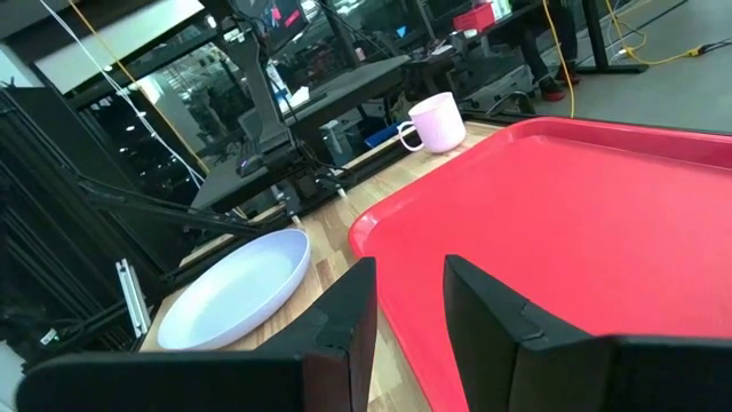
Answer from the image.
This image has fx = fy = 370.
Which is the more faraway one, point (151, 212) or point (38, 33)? point (38, 33)
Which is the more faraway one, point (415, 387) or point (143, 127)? point (143, 127)
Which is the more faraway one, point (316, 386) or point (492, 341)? point (492, 341)
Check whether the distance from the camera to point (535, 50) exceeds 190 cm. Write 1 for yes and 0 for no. 1
